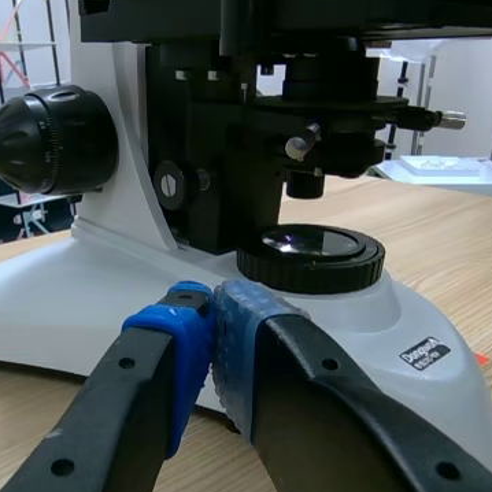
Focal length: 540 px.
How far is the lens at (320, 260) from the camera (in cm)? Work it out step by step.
Actual span ~ 6.1 cm
Edges: (237, 251), (381, 267)
Apparent span = sqrt((381 - 237)**2 + (267 - 251)**2) = 145 px
Depth = focal length * actual span / apparent span = 540 * 6.1 / 145 = 22.7 cm
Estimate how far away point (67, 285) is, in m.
0.278
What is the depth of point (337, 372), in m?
0.089
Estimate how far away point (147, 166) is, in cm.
26.9
